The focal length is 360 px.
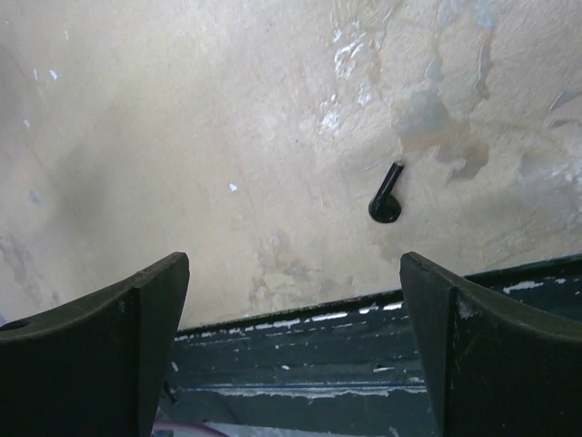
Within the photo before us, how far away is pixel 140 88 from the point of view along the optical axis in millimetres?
230

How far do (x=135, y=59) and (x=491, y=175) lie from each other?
0.703ft

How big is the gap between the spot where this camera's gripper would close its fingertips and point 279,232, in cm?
8.4

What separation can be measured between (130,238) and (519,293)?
0.289 m

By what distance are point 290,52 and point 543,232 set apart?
148mm

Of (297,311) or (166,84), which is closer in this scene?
(166,84)

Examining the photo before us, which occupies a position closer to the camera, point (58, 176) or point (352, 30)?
point (352, 30)

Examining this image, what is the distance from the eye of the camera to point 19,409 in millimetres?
63

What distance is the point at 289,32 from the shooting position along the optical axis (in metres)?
0.173

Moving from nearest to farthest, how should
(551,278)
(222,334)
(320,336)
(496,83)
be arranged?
(496,83) → (551,278) → (320,336) → (222,334)

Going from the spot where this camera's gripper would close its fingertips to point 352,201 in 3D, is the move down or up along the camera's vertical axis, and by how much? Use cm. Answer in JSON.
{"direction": "up", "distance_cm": 2.8}

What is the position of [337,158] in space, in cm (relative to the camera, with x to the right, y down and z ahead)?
(2.2, -3.4, 19.2)

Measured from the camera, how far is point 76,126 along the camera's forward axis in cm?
27.5

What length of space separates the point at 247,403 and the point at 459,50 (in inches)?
12.83

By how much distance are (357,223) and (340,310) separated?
0.221 feet

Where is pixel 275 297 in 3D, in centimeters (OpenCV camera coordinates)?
(-1.5, 5.4, 26.2)

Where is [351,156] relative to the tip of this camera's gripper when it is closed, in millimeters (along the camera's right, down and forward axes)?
(30, -51, 38)

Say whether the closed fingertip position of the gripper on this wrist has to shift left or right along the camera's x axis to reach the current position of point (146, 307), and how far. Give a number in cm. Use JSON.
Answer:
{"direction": "left", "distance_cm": 4.5}

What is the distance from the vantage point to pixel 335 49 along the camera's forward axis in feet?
0.549

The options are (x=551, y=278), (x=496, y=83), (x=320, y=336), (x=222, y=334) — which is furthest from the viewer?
(x=222, y=334)

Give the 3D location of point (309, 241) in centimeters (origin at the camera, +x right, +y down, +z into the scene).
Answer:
(0.8, 1.2, 22.5)

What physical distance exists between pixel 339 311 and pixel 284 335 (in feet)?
0.191

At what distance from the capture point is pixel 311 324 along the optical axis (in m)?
0.253

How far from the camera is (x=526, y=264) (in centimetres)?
17.2

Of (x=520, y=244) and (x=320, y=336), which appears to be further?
(x=320, y=336)

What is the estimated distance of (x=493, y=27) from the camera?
5.42 inches

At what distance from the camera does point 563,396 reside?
0.061 metres
